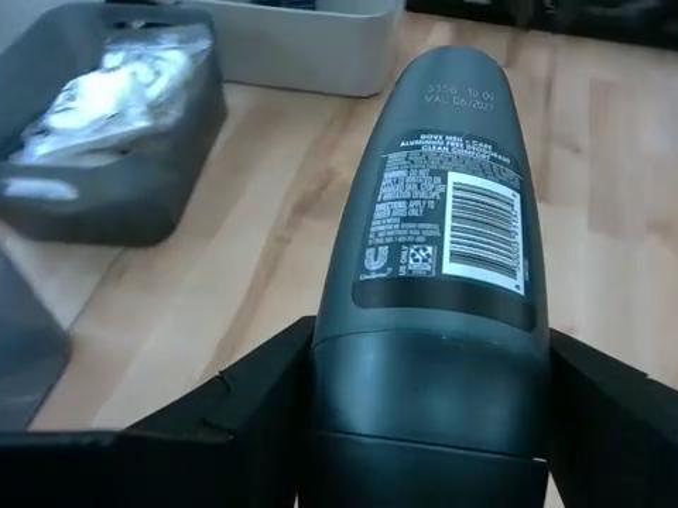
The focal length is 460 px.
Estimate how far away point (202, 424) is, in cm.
6.0
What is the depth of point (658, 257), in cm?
32.4
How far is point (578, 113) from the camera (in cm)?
42.7
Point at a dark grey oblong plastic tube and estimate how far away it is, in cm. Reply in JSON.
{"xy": [431, 390], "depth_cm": 6.5}
